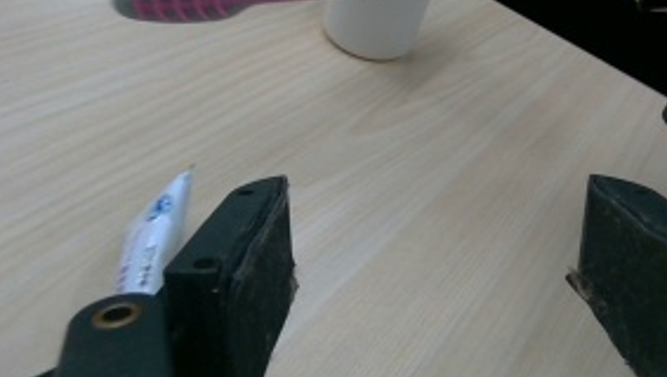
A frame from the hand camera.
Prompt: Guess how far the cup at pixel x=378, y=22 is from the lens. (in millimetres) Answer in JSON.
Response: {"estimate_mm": 342}

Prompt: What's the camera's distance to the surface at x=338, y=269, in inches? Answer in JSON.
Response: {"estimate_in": 9.5}

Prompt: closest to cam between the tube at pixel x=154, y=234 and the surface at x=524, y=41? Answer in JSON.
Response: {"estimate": "tube at pixel x=154, y=234"}

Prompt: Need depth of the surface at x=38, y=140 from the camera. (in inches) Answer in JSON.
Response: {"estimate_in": 10.4}

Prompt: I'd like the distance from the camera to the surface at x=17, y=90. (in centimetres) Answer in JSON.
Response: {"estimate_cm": 28.5}

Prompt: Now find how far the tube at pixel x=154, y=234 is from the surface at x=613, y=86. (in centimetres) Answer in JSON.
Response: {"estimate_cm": 39.6}

